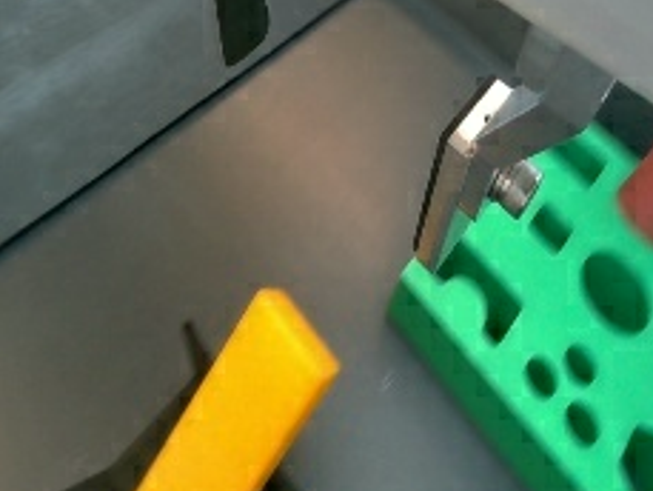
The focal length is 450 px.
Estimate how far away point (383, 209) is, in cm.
41.2
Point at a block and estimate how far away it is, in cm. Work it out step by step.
Location: (275, 366)
Edges: (179, 422), (266, 477)
Apparent size = √((266 - 179)² + (477 - 422)²) = 103 px
True size ≈ 5.4 cm
Depth = focal length · true size / apparent size = 450 · 5.4 / 103 = 23.6 cm
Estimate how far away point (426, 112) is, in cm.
46.8
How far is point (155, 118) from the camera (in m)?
0.415
